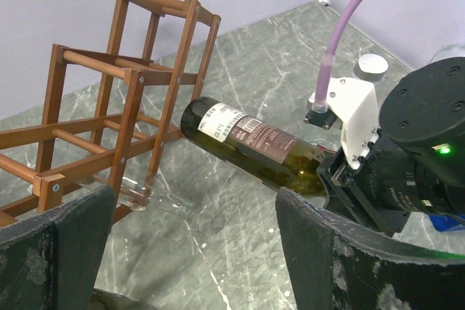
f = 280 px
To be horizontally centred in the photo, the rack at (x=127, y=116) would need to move right.
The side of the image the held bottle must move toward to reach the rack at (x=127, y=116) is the left.
